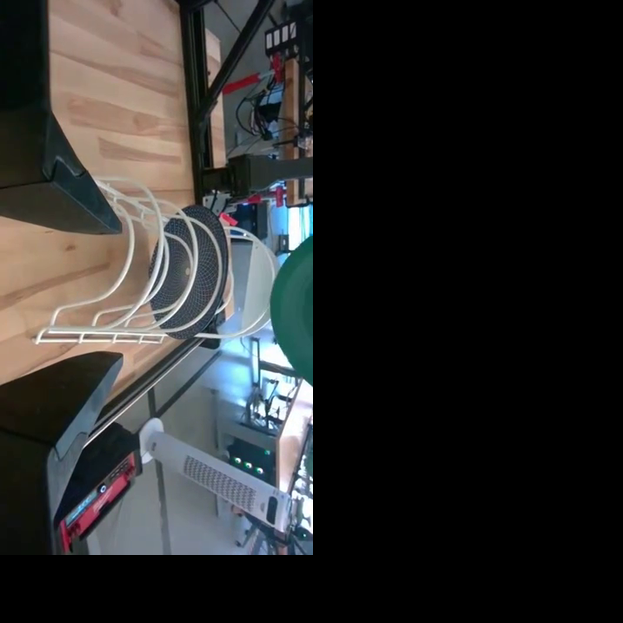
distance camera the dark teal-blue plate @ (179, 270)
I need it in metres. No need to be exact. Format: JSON {"estimate_m": 0.5}
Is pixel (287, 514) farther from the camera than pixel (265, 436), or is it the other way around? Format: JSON {"estimate": "pixel (265, 436)"}
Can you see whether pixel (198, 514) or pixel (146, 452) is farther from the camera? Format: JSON {"estimate": "pixel (198, 514)"}
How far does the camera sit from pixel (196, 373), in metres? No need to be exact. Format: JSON {"estimate_m": 2.4}
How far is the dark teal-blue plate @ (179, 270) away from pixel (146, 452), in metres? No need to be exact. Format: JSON {"estimate_m": 1.8}
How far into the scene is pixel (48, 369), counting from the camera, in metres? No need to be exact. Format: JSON {"estimate_m": 0.1}
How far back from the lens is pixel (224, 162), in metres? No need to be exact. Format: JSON {"estimate_m": 0.8}
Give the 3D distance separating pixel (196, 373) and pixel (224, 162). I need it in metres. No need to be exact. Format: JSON {"estimate_m": 2.0}
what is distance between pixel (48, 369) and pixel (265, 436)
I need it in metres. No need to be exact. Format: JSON {"estimate_m": 3.0}
